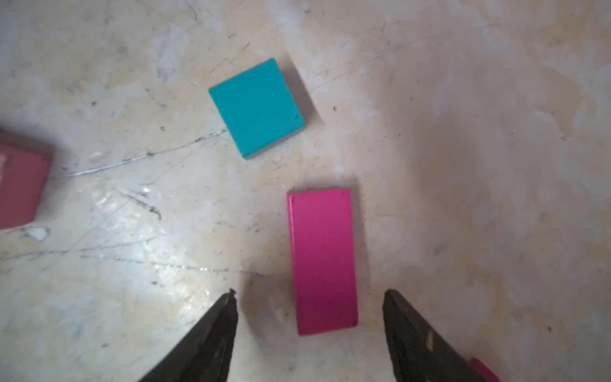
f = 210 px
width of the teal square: 3.0 cm
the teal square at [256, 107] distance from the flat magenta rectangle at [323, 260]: 6.8 cm
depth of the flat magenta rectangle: 9.5 cm
